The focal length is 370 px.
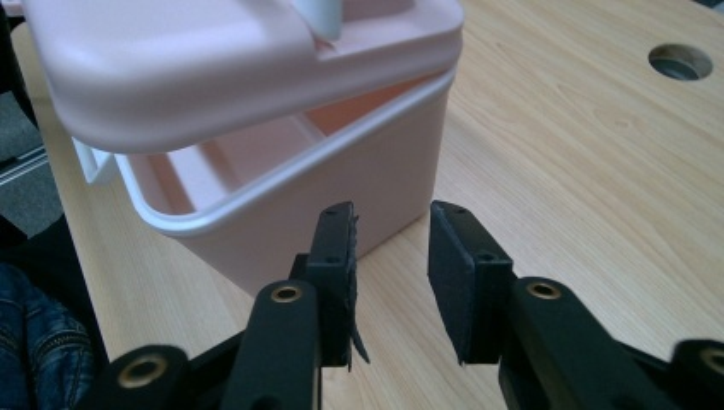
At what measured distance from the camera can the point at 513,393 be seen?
0.227 feet

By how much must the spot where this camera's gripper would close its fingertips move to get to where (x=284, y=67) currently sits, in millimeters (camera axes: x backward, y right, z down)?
(-9, -34, -51)

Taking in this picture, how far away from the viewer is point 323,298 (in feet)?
0.247

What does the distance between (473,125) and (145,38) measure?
10.44 inches

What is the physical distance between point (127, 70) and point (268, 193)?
2.48 inches

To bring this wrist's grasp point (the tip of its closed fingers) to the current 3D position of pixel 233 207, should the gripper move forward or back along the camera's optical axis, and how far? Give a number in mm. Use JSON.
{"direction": "forward", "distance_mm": 29}

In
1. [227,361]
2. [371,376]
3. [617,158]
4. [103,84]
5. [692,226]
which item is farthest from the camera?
[617,158]

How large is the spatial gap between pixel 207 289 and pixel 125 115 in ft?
0.618

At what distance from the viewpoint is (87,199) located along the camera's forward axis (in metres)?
0.316

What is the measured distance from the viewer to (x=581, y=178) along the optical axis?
28.1cm

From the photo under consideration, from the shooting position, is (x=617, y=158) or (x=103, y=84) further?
(x=617, y=158)

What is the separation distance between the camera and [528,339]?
0.203 ft

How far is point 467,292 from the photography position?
7.5 centimetres

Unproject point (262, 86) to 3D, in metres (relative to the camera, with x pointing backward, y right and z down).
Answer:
(-0.121, -0.032, -0.039)

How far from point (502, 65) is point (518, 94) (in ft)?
0.130

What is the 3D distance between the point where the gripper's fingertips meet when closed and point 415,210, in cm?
14.8

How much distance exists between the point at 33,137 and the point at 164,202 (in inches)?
64.73

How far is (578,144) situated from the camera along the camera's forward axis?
29.7 centimetres

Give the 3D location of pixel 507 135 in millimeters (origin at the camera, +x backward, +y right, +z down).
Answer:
(-308, 122, -57)

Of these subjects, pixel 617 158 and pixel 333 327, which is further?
pixel 617 158

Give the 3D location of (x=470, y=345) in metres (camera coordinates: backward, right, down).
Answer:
(-0.077, 0.023, 0.029)

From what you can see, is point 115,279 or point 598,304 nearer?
point 598,304

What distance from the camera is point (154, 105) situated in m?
0.105

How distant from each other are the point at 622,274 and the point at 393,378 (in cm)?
16.5

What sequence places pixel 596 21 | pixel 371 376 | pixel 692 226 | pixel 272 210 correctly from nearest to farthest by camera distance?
pixel 272 210 → pixel 371 376 → pixel 692 226 → pixel 596 21

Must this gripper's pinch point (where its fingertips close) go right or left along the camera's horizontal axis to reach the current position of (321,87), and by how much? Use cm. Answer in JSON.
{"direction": "left", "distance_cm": 2.3}

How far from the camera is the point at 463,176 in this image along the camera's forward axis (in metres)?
0.292
